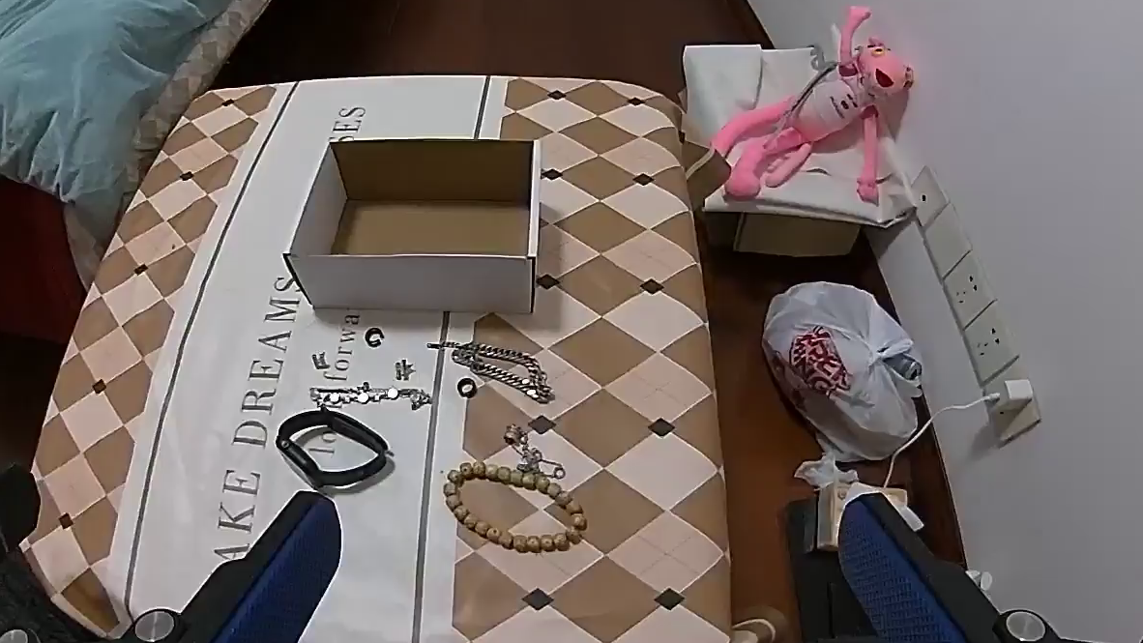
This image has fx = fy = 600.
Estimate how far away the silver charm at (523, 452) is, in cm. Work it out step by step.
Physical size ≈ 4.5 cm
Opposite edges: (504, 434), (553, 480)
Size in the image = √((553 − 504)² + (480 − 434)²) = 67 px
Depth = focal length × physical size ÷ size in the image = 600 × 4.5 ÷ 67 = 40.3 cm
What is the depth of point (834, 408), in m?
0.801
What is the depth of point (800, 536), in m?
0.799
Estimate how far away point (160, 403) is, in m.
0.381
